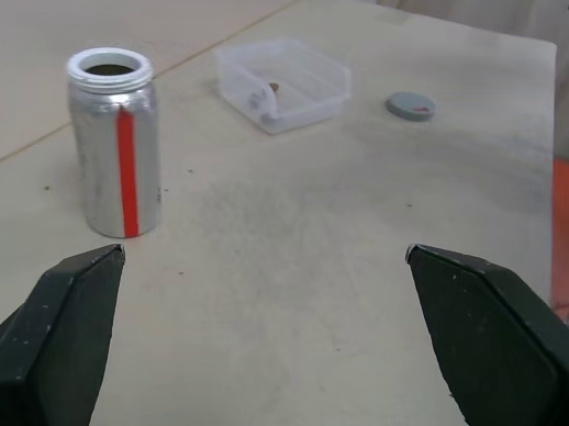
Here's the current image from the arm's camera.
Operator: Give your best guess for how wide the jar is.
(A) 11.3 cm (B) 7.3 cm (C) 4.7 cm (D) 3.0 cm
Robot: (C)
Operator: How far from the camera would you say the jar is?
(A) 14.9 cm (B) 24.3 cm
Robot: (B)
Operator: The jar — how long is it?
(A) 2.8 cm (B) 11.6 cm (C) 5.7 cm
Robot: (B)
